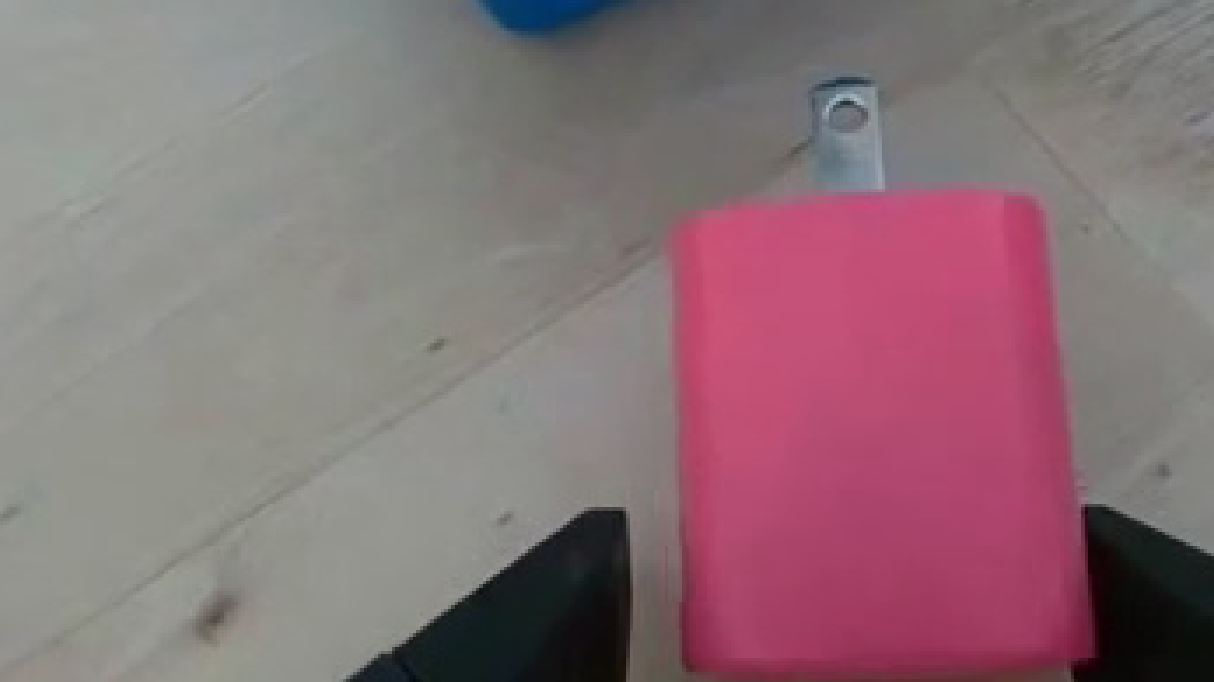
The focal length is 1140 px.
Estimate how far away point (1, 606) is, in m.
0.116
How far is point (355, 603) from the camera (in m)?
0.115
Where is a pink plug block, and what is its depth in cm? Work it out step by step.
Position in the image: (876, 452)
Edge pixels: (869, 197), (890, 676)
Span in the image = sqrt((890 - 869)^2 + (676 - 197)^2) = 479 px
Real span: about 3.8 cm
Distance = focal length * real span / span in the image = 1140 * 3.8 / 479 = 9.0 cm
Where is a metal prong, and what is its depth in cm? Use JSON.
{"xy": [844, 103], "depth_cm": 13.2}
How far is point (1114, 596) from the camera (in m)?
0.092
